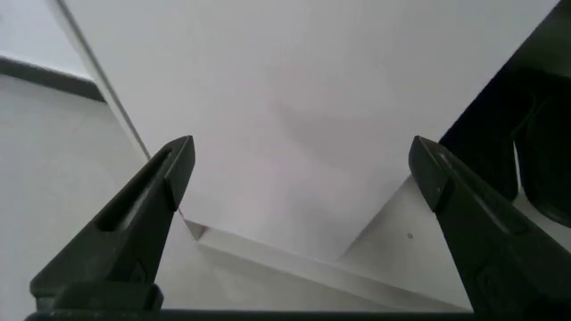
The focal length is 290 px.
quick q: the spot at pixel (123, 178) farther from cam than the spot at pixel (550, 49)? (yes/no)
Yes
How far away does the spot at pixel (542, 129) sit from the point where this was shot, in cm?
31.4 centimeters
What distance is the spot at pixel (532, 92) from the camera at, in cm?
34.0 centimeters
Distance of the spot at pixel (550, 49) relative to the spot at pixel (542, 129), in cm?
9.3 centimeters
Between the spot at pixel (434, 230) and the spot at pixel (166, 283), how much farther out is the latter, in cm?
7.6 centimeters
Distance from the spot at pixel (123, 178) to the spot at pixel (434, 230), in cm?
68.6 centimeters
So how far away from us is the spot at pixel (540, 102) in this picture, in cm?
32.7 centimeters
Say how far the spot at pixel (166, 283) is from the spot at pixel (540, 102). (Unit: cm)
65.5 centimeters
